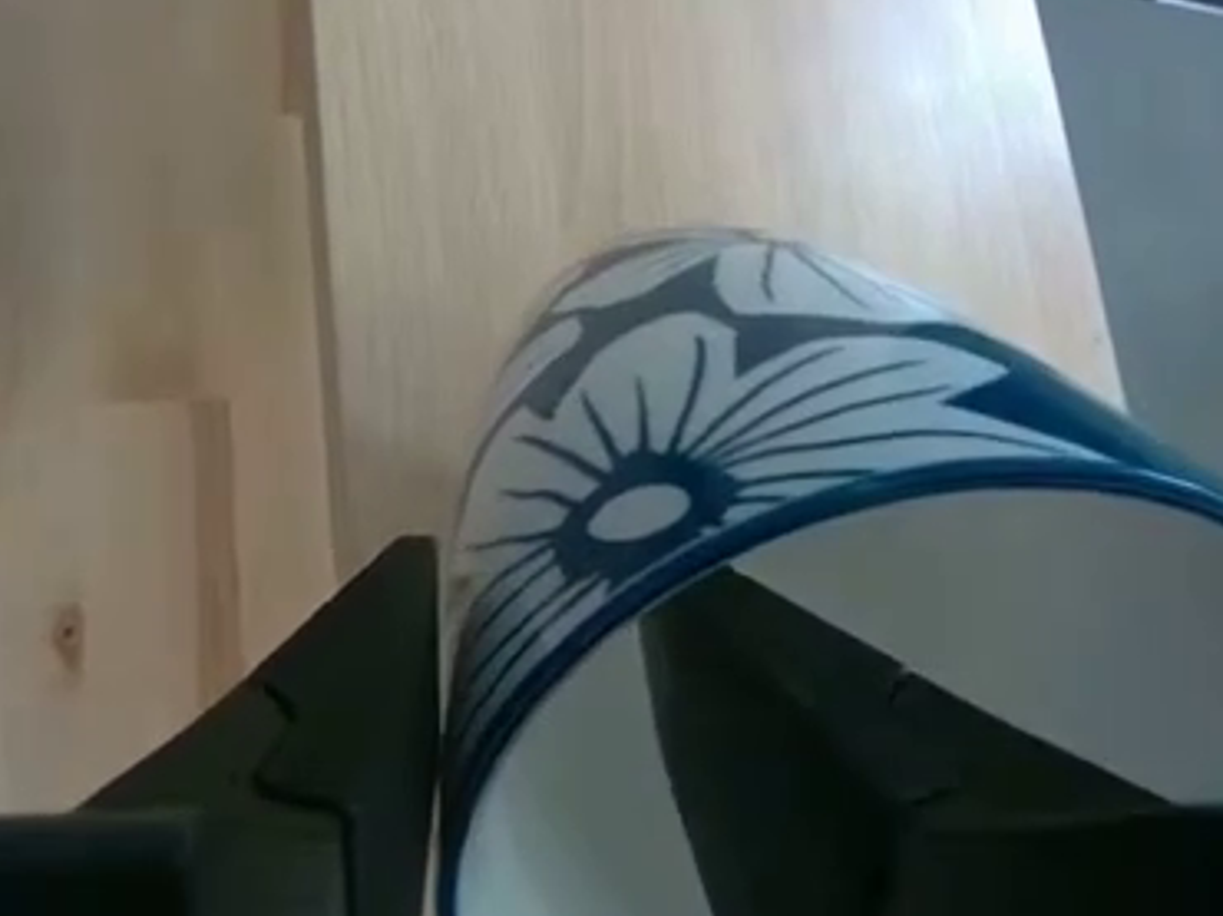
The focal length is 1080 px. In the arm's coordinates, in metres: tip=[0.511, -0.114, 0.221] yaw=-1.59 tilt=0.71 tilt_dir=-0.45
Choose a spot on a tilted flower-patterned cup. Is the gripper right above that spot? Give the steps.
Tilted flower-patterned cup: pixel (801, 474)
Where the gripper would land: (567, 576)
Offset right in the image ~ 0.004 m
Offset up in the image ~ 0.004 m
Image right, in the arm's axes = (cos(yaw), sin(yaw)) = (cos(-1.59), sin(-1.59)) = (-0.019, -1.000)
Image up, in the arm's axes = (-sin(yaw), cos(yaw)) = (1.000, -0.019)
Move = offset right * image right + offset up * image up = 0.004 * (-0.019, -1.000) + 0.004 * (1.000, -0.019) = (0.004, -0.004) m
New position = tip + move = (0.511, -0.114) + (0.004, -0.004) = (0.515, -0.118) m
Length of the move = sqrt(0.004**2 + (-0.004)**2) = 0.006 m
Lined up (within 0.02 m)? 0.006 < 0.02, so yes
